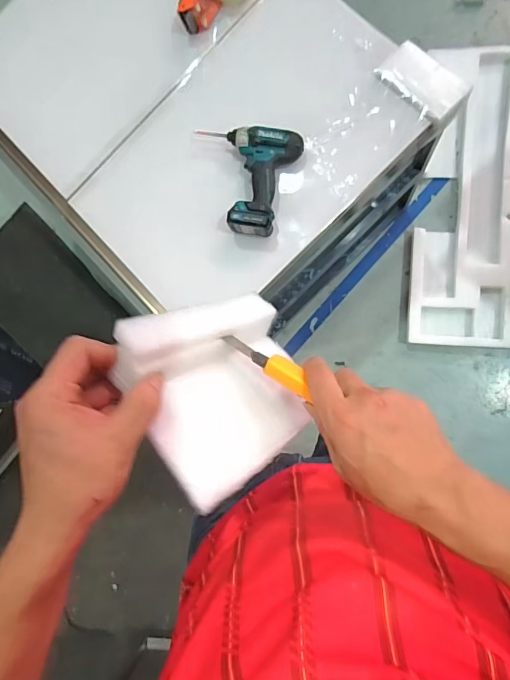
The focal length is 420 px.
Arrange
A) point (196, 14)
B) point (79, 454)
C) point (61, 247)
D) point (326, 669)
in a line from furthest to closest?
1. point (61, 247)
2. point (196, 14)
3. point (79, 454)
4. point (326, 669)

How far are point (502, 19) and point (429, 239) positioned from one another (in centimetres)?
68.8

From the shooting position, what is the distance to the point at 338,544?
1.112ft

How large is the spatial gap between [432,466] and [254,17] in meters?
0.93

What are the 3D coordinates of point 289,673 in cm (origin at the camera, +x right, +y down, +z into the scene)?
(2.0, 19.1, 23.7)

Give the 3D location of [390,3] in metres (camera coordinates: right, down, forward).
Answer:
(0.424, -1.044, 1.322)

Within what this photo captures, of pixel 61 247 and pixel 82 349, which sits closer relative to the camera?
pixel 82 349

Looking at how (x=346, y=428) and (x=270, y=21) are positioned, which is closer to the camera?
(x=346, y=428)

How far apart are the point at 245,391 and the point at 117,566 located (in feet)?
4.36

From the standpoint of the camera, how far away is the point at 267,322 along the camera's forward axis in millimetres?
443

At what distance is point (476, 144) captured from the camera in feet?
4.10

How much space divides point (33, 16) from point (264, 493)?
1074 mm

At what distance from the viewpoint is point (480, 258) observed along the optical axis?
1244 millimetres

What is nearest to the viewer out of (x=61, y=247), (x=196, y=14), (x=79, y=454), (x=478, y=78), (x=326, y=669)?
(x=326, y=669)

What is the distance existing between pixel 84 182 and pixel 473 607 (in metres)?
0.94

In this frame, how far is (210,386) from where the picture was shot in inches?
14.86

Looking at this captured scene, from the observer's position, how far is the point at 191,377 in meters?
0.37

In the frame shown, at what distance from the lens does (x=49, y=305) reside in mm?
1539

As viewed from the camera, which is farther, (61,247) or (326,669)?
(61,247)

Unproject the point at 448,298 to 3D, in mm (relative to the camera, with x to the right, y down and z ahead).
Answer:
(594, -127, 1275)

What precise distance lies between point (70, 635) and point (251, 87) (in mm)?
1717

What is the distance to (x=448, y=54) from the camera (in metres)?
1.26

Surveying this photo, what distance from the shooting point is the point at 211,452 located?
13.39 inches
